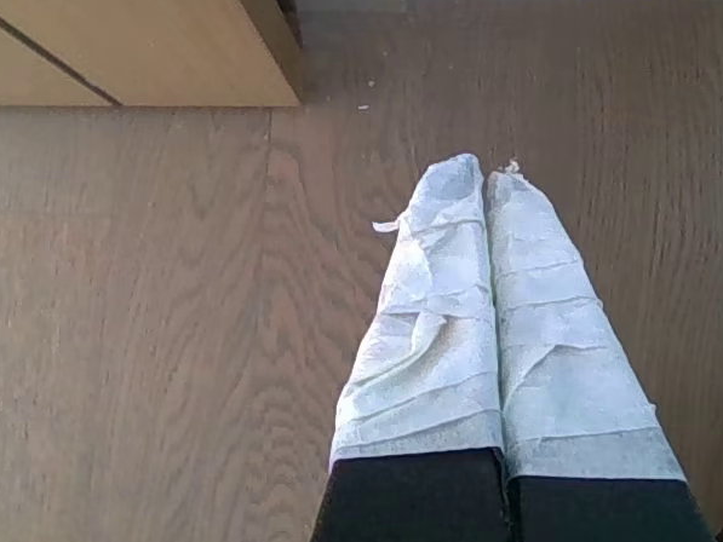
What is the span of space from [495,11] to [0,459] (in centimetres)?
56.1

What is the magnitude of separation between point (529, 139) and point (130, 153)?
0.34 meters

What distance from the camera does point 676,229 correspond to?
64.4 centimetres

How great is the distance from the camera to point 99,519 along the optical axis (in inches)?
25.90

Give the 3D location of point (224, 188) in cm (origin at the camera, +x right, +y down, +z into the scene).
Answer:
(-11.5, -7.1, 67.1)

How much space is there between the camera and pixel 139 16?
0.46m

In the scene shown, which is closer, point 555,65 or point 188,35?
point 188,35

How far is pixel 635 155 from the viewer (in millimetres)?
651

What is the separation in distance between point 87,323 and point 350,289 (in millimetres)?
221

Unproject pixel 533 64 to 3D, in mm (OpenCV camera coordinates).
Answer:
(149, -178, 663)

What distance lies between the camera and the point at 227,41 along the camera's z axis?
503mm

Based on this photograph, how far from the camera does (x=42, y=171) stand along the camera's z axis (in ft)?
2.23

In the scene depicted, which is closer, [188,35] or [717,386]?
[188,35]

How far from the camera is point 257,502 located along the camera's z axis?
0.65m

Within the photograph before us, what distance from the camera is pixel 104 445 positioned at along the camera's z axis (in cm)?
66.2

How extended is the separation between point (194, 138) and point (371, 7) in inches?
7.47

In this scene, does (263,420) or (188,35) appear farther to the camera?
(263,420)

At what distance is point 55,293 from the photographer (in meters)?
0.67

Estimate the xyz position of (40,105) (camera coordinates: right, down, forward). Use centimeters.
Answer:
(-27.5, -14.3, 68.3)

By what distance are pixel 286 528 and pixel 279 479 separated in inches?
1.51

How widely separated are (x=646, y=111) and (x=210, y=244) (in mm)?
387
